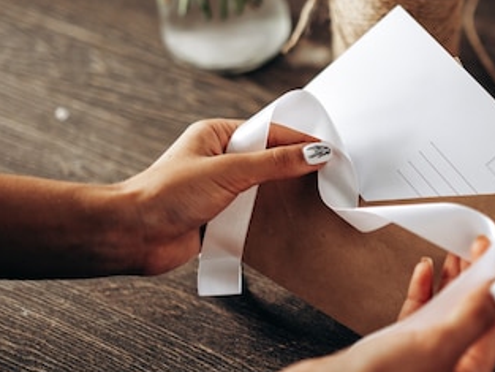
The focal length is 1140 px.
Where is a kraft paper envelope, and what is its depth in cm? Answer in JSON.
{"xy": [378, 179], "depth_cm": 56.3}
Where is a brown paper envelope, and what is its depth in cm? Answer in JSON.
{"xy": [348, 252], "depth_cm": 55.8}
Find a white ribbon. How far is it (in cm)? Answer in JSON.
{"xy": [343, 204], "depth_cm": 55.8}
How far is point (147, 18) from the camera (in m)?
0.785
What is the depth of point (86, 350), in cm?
56.8
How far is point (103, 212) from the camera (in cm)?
53.0
